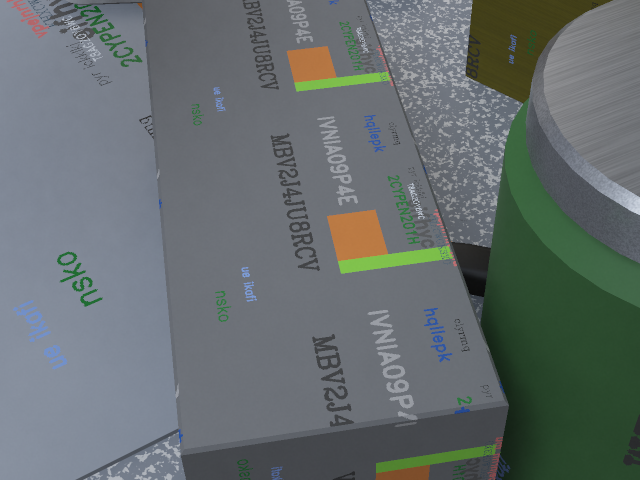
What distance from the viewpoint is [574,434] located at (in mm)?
229

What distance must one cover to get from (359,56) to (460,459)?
122mm

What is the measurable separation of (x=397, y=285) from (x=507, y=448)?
54 mm

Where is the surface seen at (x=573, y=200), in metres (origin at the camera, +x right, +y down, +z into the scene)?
(0.048, -0.007, 0.196)

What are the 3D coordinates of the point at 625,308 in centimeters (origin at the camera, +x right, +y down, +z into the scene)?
(5.7, 1.3, 19.5)

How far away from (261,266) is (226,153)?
4.1cm

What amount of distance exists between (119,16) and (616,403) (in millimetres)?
290

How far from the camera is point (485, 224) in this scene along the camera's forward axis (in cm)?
34.7

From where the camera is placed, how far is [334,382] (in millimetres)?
216

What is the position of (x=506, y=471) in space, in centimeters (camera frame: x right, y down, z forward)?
(4.7, 5.8, 26.1)

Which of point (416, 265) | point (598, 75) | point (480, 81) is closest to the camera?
point (598, 75)

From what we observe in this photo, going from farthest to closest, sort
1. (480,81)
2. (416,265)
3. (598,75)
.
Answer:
1. (480,81)
2. (416,265)
3. (598,75)

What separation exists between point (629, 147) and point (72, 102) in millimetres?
252

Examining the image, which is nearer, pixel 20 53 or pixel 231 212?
pixel 231 212

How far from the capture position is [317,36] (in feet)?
0.986

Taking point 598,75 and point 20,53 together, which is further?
point 20,53

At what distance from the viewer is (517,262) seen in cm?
21.9

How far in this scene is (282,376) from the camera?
21.7 cm

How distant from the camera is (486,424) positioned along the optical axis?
216 millimetres

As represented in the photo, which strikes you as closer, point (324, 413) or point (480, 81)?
point (324, 413)

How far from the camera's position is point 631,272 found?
0.637 ft

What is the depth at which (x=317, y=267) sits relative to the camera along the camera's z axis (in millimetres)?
238

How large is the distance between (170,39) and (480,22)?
0.428 feet
